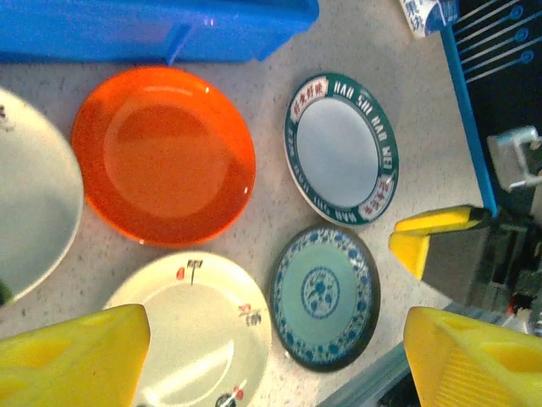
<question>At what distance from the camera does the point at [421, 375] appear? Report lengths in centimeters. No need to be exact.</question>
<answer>Relative to the camera, the point at [421, 375] sits at a depth of 8 cm.</answer>
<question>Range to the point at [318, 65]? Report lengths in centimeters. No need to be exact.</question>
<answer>In this image, the depth of the point at [318, 65] is roughly 40 cm.</answer>
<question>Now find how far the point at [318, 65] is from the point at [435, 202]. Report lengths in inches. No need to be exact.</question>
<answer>The 3D distance between the point at [435, 202] and the point at [318, 65] comes to 11 in.</answer>
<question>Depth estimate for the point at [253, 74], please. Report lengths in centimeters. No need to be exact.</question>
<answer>The point at [253, 74] appears at a camera distance of 35 cm.</answer>
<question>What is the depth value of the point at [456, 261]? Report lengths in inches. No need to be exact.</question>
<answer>The depth of the point at [456, 261] is 9 in.</answer>
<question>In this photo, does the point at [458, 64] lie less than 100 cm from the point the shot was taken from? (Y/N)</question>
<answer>Y</answer>
